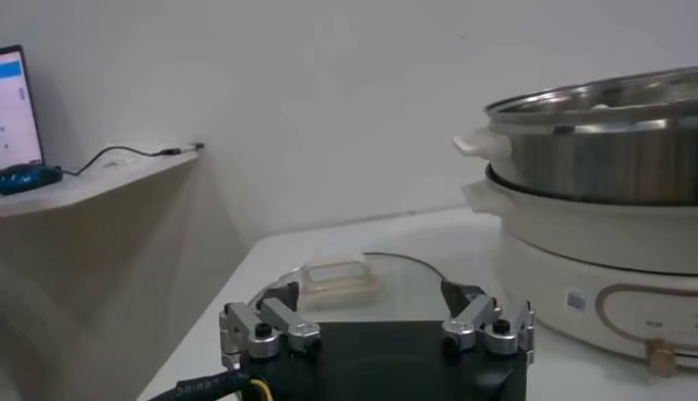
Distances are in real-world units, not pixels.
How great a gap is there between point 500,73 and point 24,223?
43.23 inches

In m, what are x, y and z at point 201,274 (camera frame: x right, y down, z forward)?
(-0.357, 0.165, 0.842)

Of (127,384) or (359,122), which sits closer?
(359,122)

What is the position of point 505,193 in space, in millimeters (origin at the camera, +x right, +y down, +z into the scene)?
(153, -10, 357)

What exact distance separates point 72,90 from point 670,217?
3.187ft

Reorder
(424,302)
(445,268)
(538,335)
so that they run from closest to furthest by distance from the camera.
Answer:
(538,335) → (424,302) → (445,268)

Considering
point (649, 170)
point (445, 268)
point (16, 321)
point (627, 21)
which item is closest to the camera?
point (649, 170)

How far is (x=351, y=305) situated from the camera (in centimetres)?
46.8

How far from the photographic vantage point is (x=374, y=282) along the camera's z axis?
46.0 centimetres

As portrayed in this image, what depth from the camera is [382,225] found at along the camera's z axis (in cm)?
73.0

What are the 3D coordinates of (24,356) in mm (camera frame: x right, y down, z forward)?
(-885, 413, 960)

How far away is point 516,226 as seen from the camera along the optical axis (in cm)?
36.3

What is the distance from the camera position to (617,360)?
1.030 feet

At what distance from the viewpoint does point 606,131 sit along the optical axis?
0.258 metres

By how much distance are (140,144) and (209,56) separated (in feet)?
0.810

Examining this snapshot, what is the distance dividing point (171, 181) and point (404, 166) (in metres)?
0.502

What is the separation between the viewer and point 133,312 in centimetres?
88.9

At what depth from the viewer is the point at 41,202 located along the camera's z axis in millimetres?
437

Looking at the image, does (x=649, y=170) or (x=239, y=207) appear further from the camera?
(x=239, y=207)

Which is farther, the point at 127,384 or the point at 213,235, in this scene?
the point at 127,384

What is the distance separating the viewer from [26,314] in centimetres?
91.4

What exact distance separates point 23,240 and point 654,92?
1254 mm

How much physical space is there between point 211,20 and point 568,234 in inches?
27.21
